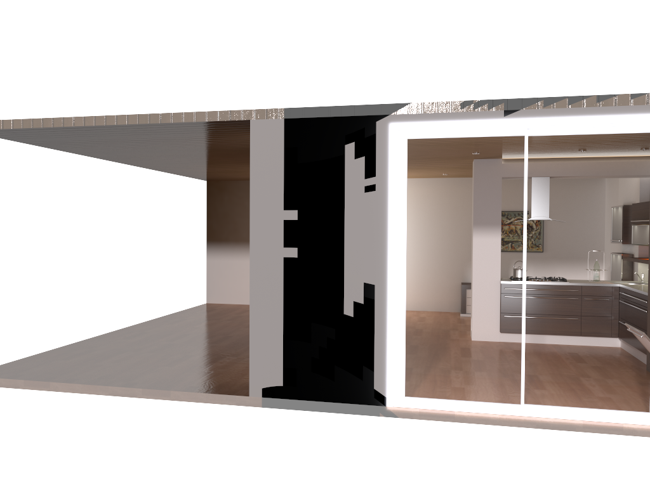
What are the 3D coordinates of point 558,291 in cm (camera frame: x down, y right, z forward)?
(69, 334, 806)

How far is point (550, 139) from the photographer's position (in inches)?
255

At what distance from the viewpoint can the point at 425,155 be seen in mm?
7973

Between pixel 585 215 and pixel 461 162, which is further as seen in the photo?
pixel 585 215

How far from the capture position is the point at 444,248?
1134 cm

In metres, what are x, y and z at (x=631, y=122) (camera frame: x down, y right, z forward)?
(-1.02, 2.59, 4.75)

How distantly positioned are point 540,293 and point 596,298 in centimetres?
74

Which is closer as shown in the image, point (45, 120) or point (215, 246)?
point (45, 120)

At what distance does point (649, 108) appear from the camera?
4.70 meters

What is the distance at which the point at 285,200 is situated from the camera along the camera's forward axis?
5.39m

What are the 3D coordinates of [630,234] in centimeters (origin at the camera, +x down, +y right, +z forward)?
(-14, 466, 857)

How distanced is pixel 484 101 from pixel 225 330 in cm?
576

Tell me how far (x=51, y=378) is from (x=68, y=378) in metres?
0.19

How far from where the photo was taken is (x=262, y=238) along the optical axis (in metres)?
5.45

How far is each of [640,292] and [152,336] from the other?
6.79m

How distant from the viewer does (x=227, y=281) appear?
40.5 feet

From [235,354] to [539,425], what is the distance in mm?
3916

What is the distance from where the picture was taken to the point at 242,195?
1223cm

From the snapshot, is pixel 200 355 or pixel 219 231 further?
pixel 219 231

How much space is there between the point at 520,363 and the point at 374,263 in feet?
9.56

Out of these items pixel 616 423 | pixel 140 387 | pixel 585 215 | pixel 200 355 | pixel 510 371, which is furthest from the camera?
pixel 585 215

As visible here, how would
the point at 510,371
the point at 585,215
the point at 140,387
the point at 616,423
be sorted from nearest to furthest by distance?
1. the point at 616,423
2. the point at 140,387
3. the point at 510,371
4. the point at 585,215

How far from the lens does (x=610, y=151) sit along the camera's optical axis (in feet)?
24.4
